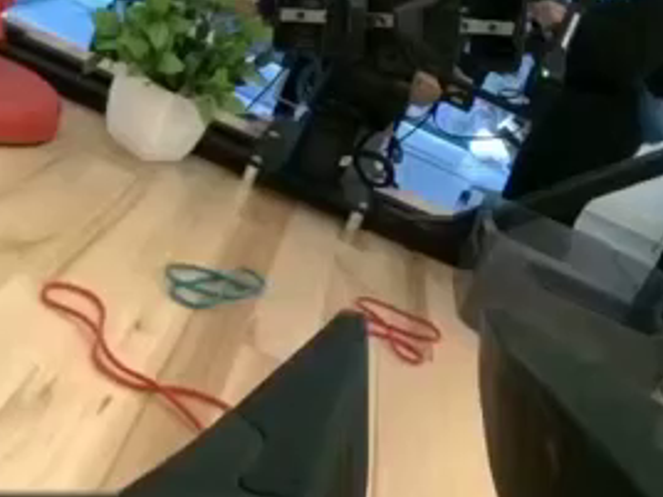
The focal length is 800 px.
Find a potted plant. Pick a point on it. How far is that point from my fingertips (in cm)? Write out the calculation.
Where the fingertips would meet: at (433, 348), depth ≈ 11.0 cm
Potted plant: at (181, 38), depth ≈ 64.0 cm
Forward = object depth − fingertip depth = 64.0 − 11.0 = 53.0 cm
Right of the fingertips ≈ -15.2 cm
Down from the fingertips ≈ -15.5 cm
Straight-line distance = √(forward² + right² + down²) = √(53.0² + (-15.2)² + (-15.5)²) = 57.3 cm
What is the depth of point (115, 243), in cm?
53.2
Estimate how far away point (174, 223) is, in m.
0.60
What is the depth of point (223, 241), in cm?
60.9
